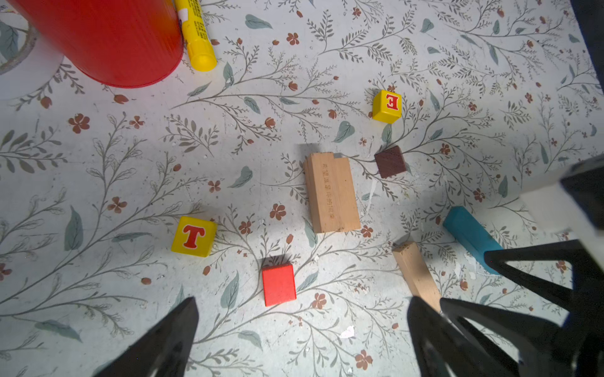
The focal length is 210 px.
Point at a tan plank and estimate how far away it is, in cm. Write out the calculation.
Pixel: (407, 255)
Endpoints: (407, 284), (430, 274)
Size in pixels = sqrt((430 - 407)^2 + (284 - 274)^2) = 25 px
True size ≈ 2.8 cm
Distance from the camera = focal length * true size / size in pixels = 210 * 2.8 / 25 = 23.5 cm
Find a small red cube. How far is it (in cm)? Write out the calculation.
Pixel: (277, 275)
Endpoints: (263, 287), (295, 283)
Size in pixels = sqrt((295 - 263)^2 + (287 - 283)^2) = 32 px
True size ≈ 3.0 cm
Distance from the camera = focal length * true size / size in pixels = 210 * 3.0 / 32 = 19.7 cm
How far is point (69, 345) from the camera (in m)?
0.17
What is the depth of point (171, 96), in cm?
21.8
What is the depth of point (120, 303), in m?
0.18
